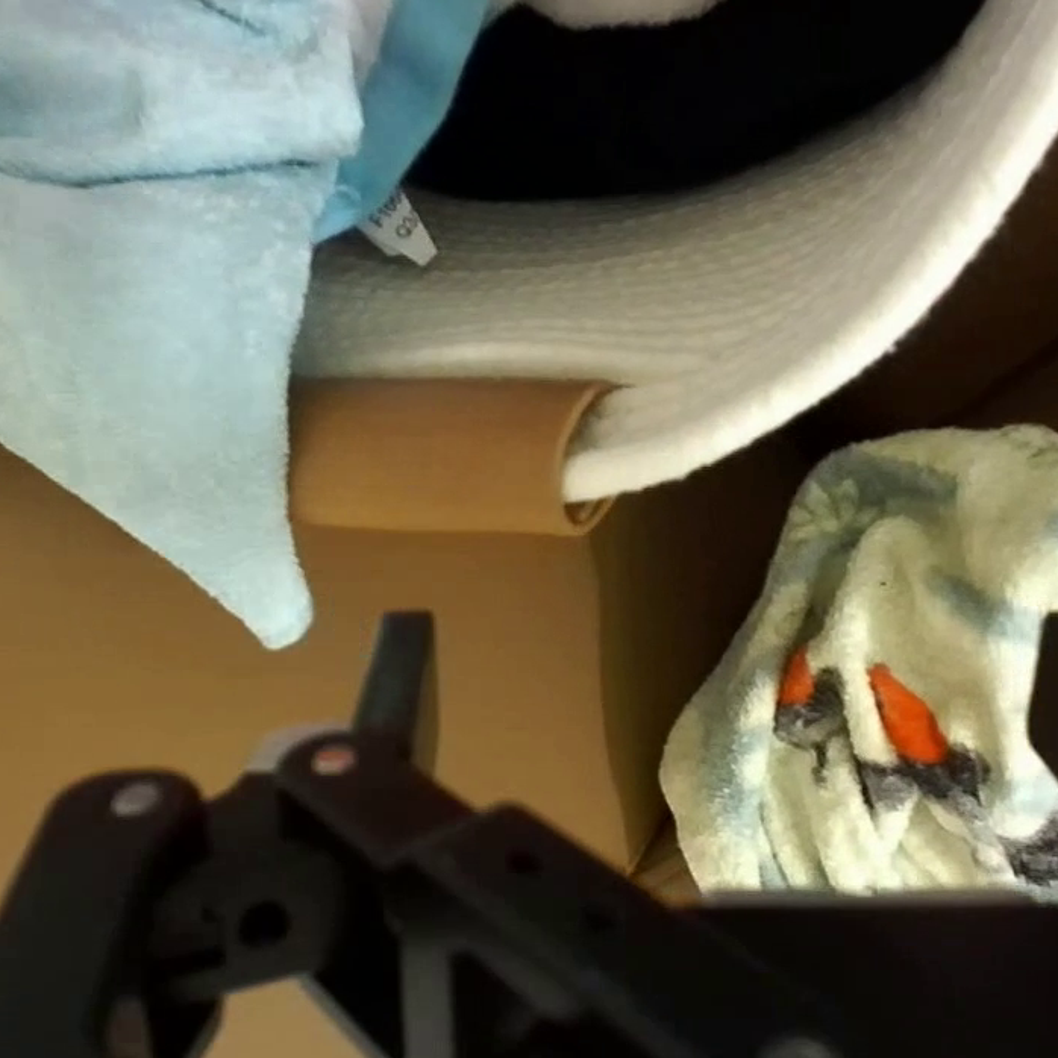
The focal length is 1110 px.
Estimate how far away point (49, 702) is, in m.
0.311
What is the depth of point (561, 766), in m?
0.381
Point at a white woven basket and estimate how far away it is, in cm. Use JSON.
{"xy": [773, 408], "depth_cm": 19.4}
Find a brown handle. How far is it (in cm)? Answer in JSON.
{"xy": [438, 453], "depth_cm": 22.9}
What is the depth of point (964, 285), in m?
0.505
